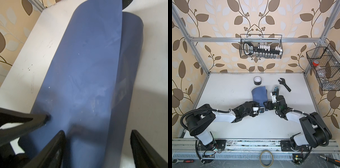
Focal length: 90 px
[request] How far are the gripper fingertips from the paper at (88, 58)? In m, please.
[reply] 0.082 m
